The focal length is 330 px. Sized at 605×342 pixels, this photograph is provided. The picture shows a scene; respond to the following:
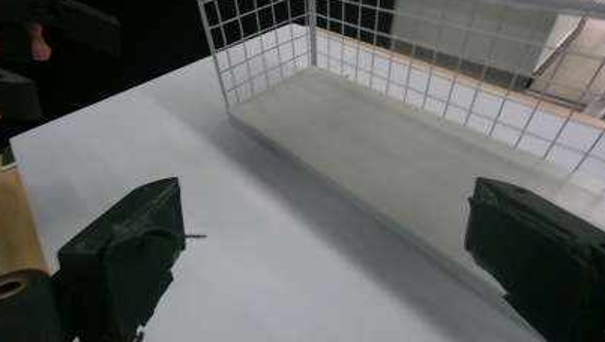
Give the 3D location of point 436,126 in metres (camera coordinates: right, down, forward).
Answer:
(0.143, -0.047, 0.351)

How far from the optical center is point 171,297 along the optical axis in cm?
25.2

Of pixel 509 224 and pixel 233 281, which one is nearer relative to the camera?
pixel 509 224

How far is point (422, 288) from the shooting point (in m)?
0.242

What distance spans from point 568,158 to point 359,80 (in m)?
0.249

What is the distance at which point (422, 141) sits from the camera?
33.5cm

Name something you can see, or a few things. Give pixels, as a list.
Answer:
- white wire rack (264, 39)

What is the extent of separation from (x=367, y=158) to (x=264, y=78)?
0.227m

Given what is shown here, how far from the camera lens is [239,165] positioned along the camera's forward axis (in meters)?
0.354

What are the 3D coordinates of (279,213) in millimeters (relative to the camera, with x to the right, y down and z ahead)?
(-21, 40, 303)

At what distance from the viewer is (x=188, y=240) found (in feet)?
0.951

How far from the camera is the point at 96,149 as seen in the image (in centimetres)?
39.5

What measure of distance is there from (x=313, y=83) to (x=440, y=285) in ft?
0.963

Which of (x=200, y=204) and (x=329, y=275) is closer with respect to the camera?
(x=329, y=275)

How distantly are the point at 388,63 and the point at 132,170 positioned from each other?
1.220ft

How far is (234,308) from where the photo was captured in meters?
0.244

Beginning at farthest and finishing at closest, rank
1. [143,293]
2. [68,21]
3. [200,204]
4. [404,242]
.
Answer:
[200,204] → [404,242] → [68,21] → [143,293]

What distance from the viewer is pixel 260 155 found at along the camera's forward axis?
0.364 metres
